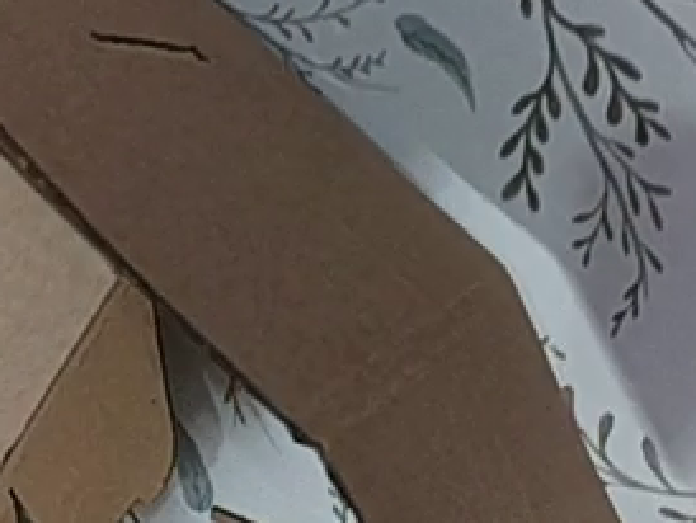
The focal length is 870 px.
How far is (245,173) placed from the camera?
120mm

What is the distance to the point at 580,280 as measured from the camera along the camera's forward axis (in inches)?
6.89

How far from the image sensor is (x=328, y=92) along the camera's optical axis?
7.36 inches

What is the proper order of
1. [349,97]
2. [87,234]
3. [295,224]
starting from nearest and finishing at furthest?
[87,234] → [295,224] → [349,97]

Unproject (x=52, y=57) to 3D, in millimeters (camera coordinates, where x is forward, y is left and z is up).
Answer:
(107, 39, 26)

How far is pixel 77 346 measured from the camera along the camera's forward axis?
95 millimetres

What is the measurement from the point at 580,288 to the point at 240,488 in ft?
0.336

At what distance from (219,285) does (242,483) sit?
0.137m

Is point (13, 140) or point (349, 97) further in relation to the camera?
point (349, 97)

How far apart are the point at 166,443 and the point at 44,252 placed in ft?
0.455

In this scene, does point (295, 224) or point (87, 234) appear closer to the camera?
point (87, 234)

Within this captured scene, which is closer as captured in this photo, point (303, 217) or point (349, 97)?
point (303, 217)

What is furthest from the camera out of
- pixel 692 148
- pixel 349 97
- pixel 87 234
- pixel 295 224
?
pixel 349 97

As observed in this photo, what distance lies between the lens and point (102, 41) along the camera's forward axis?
120mm

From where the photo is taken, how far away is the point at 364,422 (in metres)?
0.091

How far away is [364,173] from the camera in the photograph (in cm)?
16.0

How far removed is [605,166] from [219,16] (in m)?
0.087

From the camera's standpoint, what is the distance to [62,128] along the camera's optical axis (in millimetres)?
96

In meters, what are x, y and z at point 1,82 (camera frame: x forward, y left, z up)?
(0.095, 0.041, 0.020)

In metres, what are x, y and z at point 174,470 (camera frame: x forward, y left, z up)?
(0.226, 0.047, -0.056)

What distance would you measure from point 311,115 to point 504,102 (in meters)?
0.040

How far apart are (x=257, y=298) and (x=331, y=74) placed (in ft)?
0.330

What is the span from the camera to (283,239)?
11.1cm
